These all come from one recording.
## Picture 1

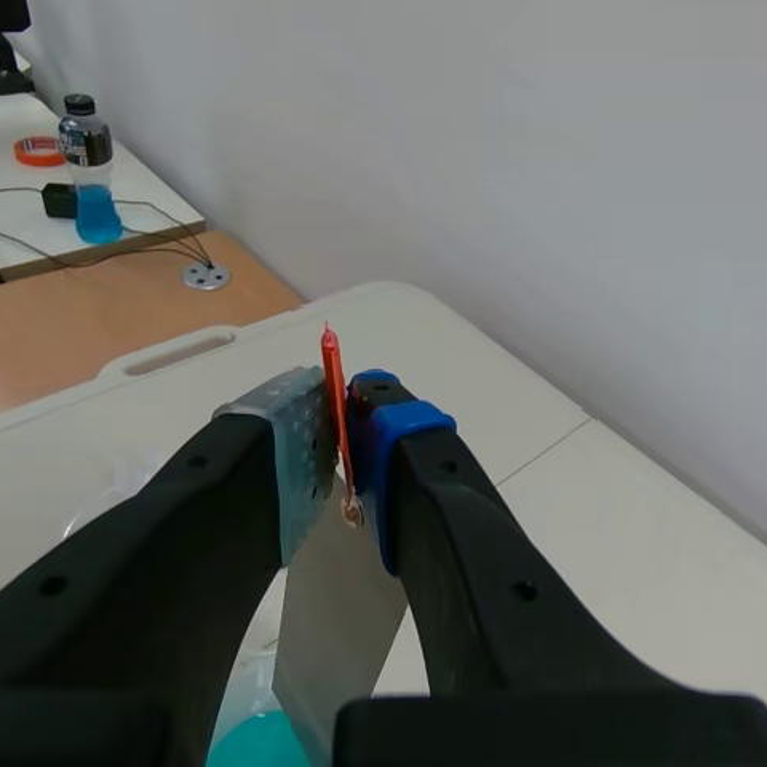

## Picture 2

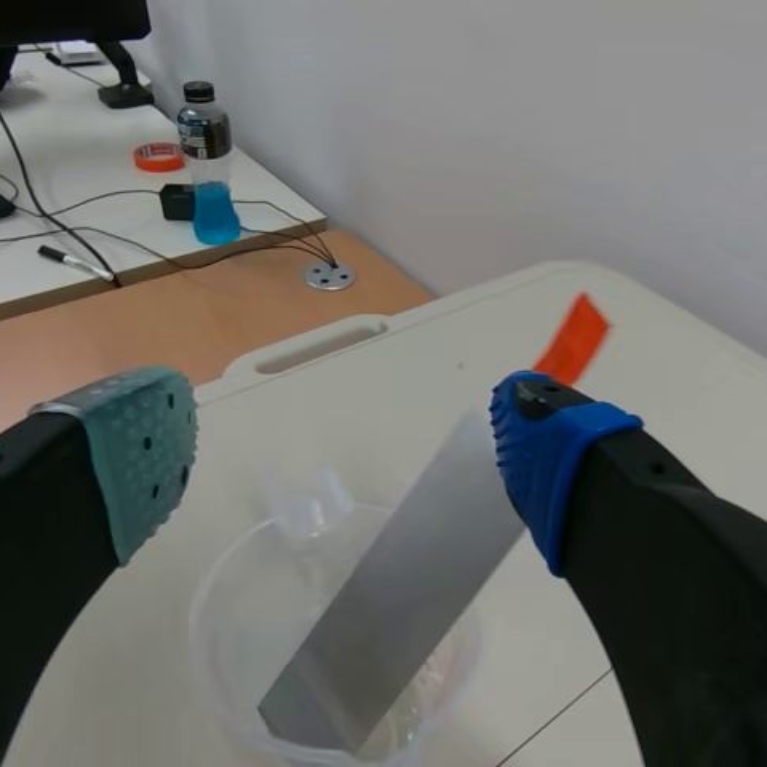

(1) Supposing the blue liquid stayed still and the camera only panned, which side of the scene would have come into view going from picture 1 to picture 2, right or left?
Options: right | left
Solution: left
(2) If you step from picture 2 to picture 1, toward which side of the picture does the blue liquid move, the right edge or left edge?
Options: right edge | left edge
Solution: left edge
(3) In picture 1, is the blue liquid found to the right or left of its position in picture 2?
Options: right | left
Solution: left
